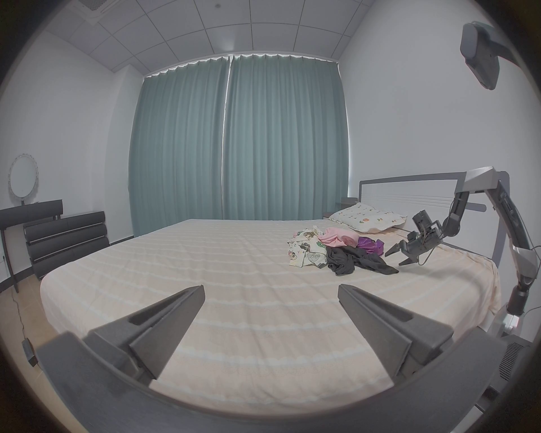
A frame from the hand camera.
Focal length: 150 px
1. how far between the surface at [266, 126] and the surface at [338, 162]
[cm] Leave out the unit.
108.5
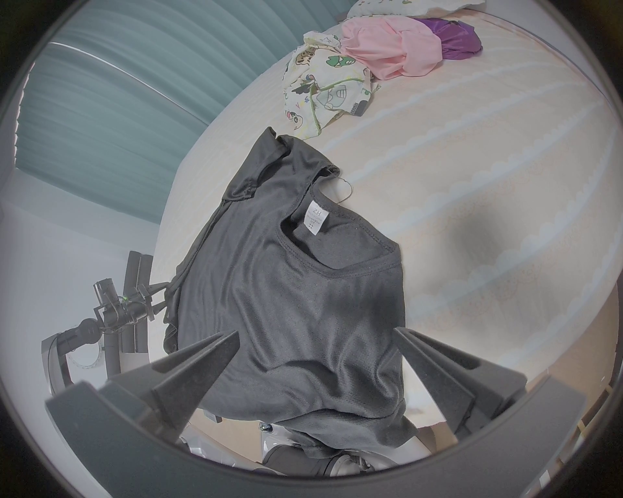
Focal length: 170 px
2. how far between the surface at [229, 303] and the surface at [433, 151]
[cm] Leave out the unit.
33.5
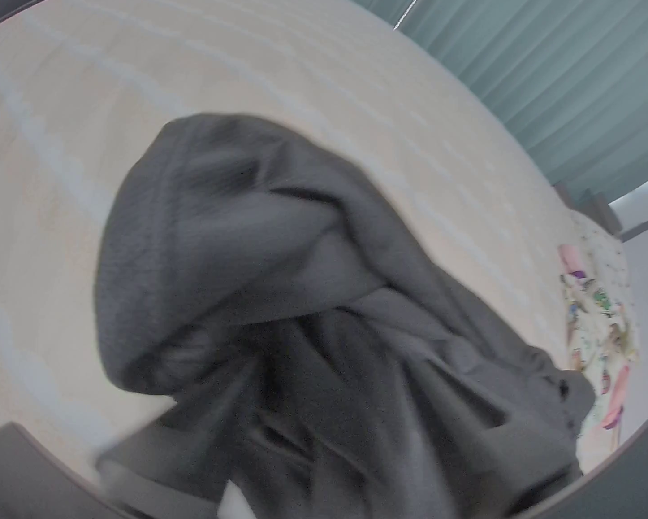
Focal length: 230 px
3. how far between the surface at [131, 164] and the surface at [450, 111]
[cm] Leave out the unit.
49.0
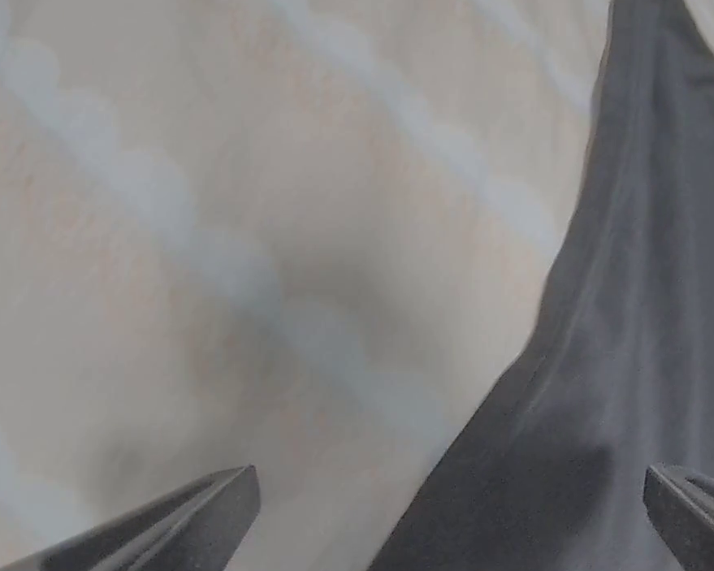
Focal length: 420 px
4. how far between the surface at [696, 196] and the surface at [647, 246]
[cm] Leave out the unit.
6.3
